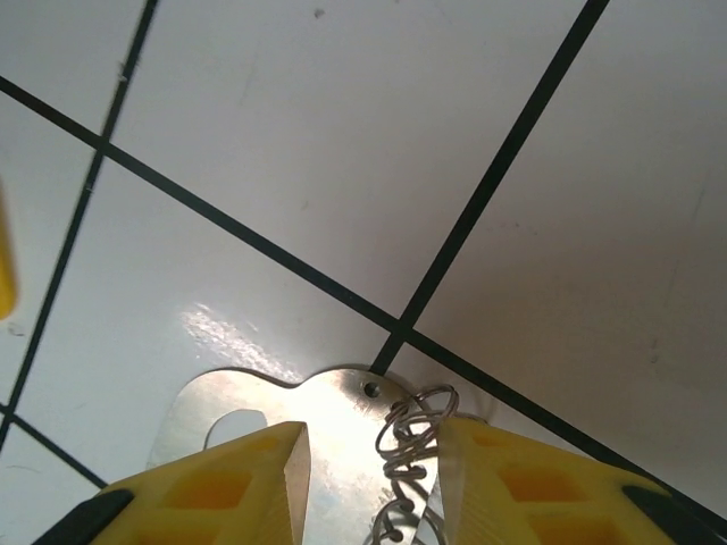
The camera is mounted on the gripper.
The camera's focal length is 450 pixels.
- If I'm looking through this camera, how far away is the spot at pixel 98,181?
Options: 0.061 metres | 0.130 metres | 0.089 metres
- 0.130 metres
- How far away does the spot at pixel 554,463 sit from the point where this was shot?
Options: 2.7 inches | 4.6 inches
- 2.7 inches
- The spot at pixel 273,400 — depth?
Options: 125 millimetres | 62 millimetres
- 125 millimetres
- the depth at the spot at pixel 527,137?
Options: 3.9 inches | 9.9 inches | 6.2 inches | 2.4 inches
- 3.9 inches
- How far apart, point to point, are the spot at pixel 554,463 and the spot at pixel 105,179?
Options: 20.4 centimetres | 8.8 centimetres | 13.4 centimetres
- 13.4 centimetres
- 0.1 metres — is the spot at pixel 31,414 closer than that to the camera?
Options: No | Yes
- No
